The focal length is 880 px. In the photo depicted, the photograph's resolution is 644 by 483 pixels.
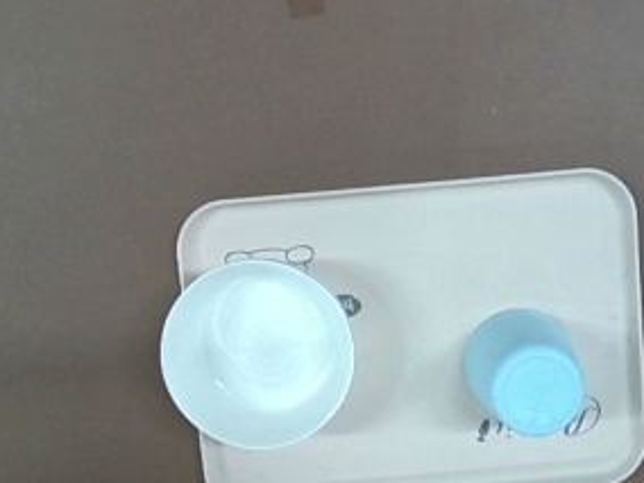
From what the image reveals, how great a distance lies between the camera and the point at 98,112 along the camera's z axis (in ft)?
1.954

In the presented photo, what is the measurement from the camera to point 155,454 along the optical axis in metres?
0.610

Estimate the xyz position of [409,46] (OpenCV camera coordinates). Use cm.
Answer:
(5.8, -12.7, 57.9)

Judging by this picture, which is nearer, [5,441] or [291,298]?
[291,298]

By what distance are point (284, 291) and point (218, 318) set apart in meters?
0.048

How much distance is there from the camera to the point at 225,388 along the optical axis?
58.3 cm

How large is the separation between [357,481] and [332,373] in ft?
0.300

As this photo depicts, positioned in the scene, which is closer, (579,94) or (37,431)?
(579,94)

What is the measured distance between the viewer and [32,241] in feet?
1.985

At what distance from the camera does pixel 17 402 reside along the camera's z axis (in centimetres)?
61.4

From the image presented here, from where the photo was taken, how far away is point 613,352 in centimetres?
58.3

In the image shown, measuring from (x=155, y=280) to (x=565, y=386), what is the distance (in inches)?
10.98

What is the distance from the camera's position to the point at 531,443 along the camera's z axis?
59.2cm

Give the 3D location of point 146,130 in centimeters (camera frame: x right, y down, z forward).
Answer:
(-11.4, -7.2, 59.5)

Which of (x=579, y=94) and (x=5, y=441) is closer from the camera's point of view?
(x=579, y=94)

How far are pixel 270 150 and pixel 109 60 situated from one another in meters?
0.119

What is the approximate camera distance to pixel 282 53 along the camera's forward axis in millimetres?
585

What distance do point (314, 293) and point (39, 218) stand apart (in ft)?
0.635

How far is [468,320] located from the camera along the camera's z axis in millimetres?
589

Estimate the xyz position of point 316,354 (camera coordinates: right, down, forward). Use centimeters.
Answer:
(-0.3, 7.5, 57.7)

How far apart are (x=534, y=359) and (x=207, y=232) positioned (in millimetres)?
233
